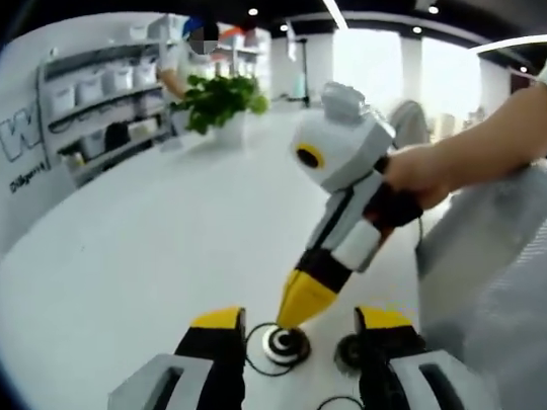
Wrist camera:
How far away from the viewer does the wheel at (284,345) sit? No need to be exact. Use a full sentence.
From the lens, the wheel at (284,345) is about 16 centimeters away.

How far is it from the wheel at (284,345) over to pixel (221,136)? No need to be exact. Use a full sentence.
The wheel at (284,345) and pixel (221,136) sit about 77 centimeters from each other.

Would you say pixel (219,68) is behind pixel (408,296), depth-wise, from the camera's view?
yes

